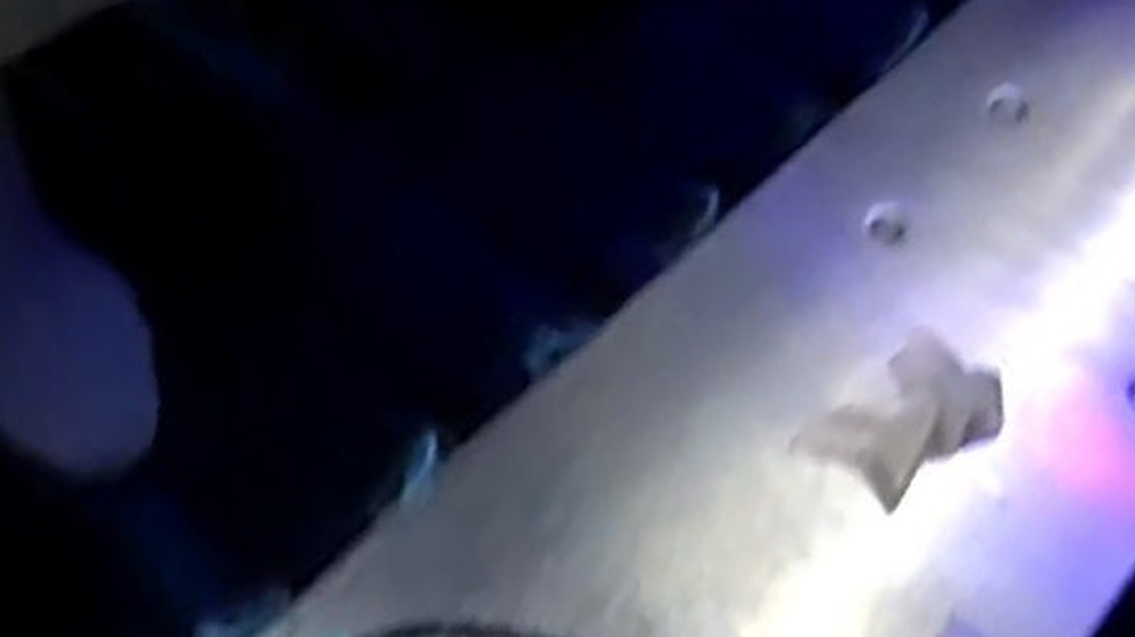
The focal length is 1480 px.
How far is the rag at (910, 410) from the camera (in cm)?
62.9
